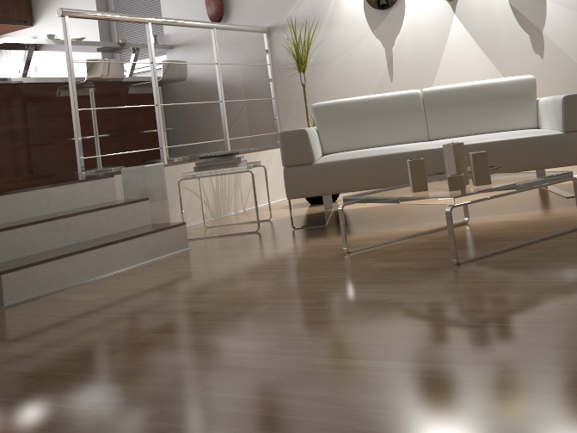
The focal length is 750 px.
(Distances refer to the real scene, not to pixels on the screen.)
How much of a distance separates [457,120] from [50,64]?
4.88 metres

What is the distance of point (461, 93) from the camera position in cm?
479

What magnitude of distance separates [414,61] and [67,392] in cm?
439

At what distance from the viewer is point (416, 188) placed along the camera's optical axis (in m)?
3.21

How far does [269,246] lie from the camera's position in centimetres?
396

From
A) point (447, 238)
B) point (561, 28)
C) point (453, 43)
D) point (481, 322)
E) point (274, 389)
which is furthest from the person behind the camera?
point (453, 43)

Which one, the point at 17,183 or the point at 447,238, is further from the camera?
the point at 17,183

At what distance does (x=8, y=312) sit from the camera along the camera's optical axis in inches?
124

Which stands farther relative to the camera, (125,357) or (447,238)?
(447,238)

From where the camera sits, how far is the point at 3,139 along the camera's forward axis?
563 centimetres

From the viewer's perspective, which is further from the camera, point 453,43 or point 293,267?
point 453,43

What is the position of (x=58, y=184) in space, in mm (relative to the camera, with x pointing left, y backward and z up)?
(1245, -4122, 175)

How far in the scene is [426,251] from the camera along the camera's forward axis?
3.24 meters

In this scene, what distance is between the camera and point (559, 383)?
161cm

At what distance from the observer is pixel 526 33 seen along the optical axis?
5.30 m

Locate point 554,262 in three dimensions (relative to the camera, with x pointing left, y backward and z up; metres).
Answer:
(-0.94, -2.72, -0.16)

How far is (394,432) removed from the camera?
1489 mm

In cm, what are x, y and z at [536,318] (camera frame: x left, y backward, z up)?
(-66, -208, -26)

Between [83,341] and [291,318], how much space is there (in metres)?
0.66

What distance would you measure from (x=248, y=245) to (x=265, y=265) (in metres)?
0.68

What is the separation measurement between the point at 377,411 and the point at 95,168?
4648 mm

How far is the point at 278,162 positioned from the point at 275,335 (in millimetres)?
4257

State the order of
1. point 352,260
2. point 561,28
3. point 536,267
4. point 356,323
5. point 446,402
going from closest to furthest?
point 446,402 → point 356,323 → point 536,267 → point 352,260 → point 561,28
